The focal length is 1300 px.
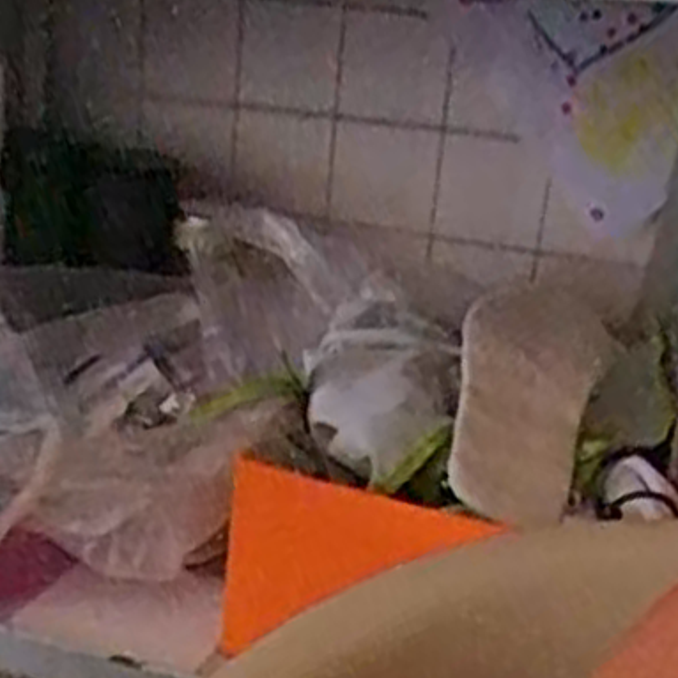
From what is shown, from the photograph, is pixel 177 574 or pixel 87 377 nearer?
pixel 177 574

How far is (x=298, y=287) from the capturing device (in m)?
0.85

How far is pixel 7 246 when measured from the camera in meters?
1.04

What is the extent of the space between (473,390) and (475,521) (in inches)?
2.93

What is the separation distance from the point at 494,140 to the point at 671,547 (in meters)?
0.41

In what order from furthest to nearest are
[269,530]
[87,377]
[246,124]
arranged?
1. [246,124]
2. [87,377]
3. [269,530]

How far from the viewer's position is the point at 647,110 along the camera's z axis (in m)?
0.87

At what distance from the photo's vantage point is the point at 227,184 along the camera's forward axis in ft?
3.25

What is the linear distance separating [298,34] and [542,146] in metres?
0.18

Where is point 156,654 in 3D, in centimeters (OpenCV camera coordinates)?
(-10.5, 18.2, 73.5)

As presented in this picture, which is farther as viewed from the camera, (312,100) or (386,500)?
(312,100)

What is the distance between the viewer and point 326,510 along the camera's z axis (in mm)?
669

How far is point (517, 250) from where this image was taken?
2.983ft

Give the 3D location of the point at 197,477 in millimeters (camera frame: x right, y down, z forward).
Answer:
(-74, 73, 677)

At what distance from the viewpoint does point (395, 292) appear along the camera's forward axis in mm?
825

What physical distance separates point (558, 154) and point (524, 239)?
6.0 cm

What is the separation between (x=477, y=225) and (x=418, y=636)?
44.3 centimetres

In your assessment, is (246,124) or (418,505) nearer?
(418,505)

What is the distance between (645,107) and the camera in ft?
2.84

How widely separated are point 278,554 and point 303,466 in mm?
52

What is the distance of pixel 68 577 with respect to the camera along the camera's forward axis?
721 millimetres

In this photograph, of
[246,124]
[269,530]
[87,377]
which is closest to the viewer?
[269,530]

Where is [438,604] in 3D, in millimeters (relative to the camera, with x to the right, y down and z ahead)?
(40, 107, 526)
